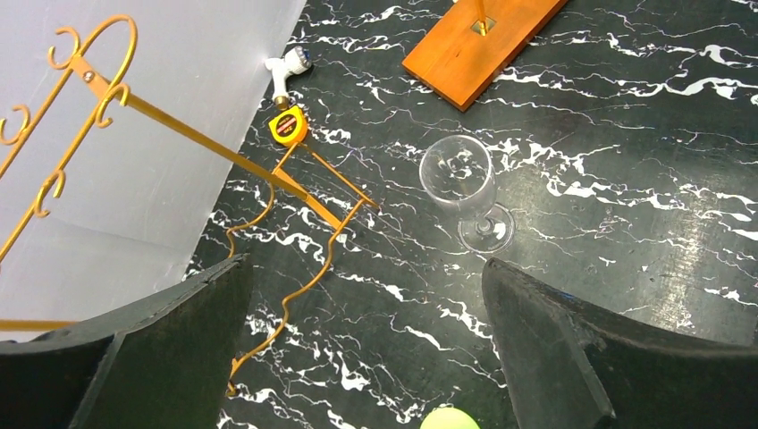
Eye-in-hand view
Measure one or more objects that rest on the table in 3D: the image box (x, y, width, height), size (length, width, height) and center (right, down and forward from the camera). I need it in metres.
yellow tape measure: [269, 105, 39, 42], [0.060, 0.058, 0.020], [-0.139, -0.135, 0.617] m

